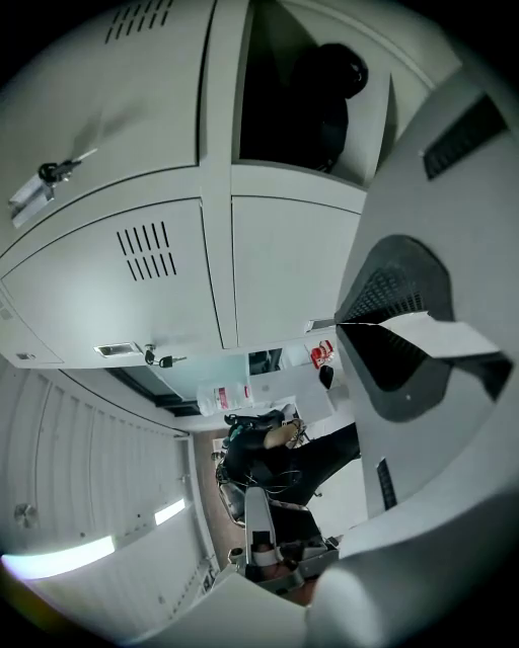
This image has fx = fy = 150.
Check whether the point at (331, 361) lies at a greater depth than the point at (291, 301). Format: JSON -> {"estimate": true}
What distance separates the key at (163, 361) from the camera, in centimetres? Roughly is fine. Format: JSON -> {"estimate_cm": 24}
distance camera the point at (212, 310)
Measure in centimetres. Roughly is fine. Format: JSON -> {"estimate_cm": 23}
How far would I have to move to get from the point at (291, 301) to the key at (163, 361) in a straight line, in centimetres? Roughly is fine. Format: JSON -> {"estimate_cm": 25}
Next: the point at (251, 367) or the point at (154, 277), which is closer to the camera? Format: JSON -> {"estimate": "point at (154, 277)"}
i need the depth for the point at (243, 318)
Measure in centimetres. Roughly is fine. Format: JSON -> {"estimate_cm": 25}
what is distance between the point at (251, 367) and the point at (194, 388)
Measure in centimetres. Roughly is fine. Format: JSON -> {"estimate_cm": 99}
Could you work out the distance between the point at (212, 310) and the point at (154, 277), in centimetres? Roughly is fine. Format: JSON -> {"estimate_cm": 9}
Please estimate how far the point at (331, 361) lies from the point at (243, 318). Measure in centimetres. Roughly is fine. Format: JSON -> {"estimate_cm": 71}
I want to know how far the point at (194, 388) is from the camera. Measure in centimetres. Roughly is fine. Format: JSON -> {"estimate_cm": 221}
